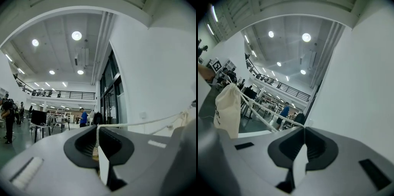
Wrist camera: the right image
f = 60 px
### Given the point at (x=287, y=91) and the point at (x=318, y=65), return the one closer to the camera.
The point at (x=318, y=65)

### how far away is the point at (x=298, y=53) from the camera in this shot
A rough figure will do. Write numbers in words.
Four hundred eighty-seven centimetres

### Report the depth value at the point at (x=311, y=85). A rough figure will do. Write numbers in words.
Six hundred eighty-three centimetres

